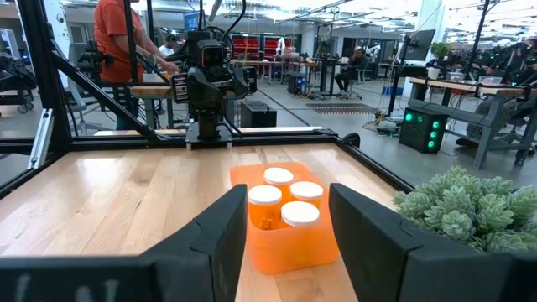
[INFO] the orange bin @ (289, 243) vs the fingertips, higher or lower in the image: lower
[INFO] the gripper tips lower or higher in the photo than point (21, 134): lower
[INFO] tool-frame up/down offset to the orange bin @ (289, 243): down 152mm
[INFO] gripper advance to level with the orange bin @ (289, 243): 156mm
